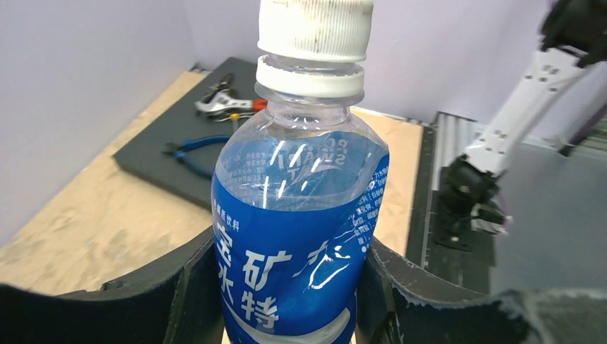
The TCP must translate sideways to align with the white cap at pixel (313, 30), by 0.9 cm right.
Measured left/right from the fingertips, the bottle sits 0.5 cm right.
